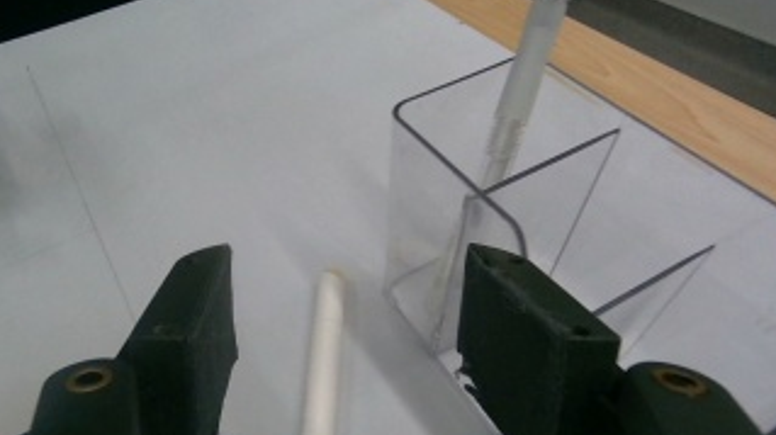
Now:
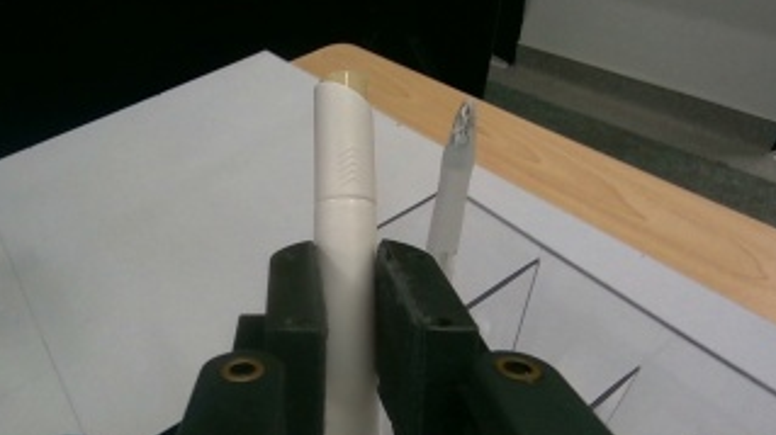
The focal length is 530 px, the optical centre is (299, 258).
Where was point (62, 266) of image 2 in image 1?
[104, 135]
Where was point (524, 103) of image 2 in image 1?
hidden
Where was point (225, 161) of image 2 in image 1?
[274, 46]
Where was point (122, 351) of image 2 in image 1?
[162, 218]
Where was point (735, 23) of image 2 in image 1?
out of view
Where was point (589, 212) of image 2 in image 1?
[656, 129]
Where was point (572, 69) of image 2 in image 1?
[643, 7]
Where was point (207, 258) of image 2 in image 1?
[252, 139]
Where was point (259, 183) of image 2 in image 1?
[308, 70]
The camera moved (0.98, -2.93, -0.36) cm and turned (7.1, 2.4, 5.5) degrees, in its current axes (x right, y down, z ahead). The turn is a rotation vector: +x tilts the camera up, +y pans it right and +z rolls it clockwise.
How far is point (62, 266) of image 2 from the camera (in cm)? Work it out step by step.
Same point in image 1: (104, 135)
Lens distortion: small
With the camera's turn undone = (104, 135) rotated by (-7.1, -2.4, -5.5) degrees = (75, 221)
Disparity in y = 221 - 266 = -45 px
Pixels from centre = 221 - 258 = -37 px
Depth = (focal length × move down - pixels from centre × move ahead) / disparity = (530 × (-2.93) - (-37) × (-0.36)) / (-45) = (-1552.9 - 13.32) / (-45) = -1566.22 / (-45) = 34.8 cm
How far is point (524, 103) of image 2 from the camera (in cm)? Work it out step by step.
Same point in image 1: hidden, so can't triangulate
Estimated depth ≈ 157.1 cm
